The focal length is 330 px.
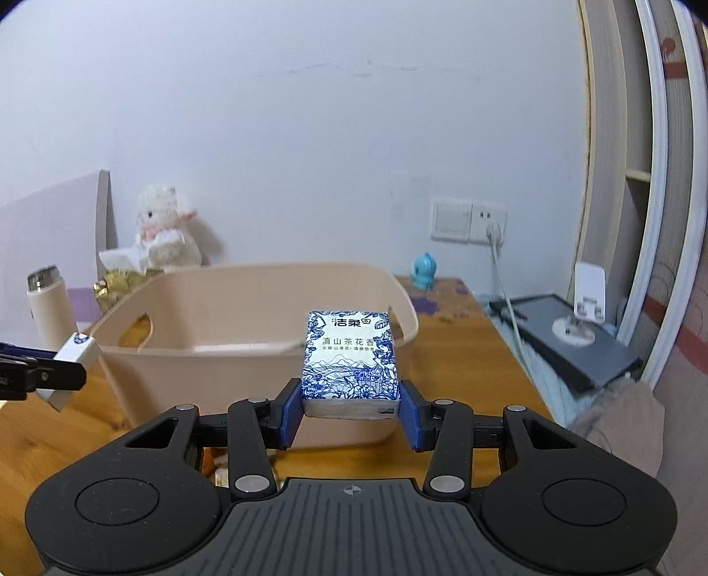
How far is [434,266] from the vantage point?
628mm

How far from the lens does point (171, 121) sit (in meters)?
0.576

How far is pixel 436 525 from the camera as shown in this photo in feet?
0.152

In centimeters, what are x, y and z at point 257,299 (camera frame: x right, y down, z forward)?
(-11.9, -1.4, 41.3)

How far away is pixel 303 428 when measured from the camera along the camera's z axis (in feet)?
0.856

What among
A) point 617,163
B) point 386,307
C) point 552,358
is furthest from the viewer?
point 617,163

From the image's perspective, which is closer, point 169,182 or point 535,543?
point 535,543

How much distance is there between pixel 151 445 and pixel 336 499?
0.054 metres

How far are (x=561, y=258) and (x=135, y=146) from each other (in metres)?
1.069

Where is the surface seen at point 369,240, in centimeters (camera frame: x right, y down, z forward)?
(4.1, -14.8, 69.6)

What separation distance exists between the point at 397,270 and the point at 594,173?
1.787ft

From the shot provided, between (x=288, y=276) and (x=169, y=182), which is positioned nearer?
(x=288, y=276)

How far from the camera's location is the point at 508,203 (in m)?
0.643

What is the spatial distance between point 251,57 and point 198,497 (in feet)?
2.482

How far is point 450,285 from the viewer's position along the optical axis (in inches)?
26.64

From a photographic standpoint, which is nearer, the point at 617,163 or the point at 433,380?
the point at 433,380

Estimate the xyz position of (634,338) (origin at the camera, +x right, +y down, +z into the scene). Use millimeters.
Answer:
(621, 61, 523)

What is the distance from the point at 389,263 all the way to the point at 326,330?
57.5 centimetres

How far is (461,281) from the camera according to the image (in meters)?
0.701

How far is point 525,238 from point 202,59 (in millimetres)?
837

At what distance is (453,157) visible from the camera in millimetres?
610

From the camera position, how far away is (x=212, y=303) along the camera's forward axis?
408 millimetres

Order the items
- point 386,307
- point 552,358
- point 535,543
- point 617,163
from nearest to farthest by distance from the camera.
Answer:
point 535,543 → point 386,307 → point 552,358 → point 617,163
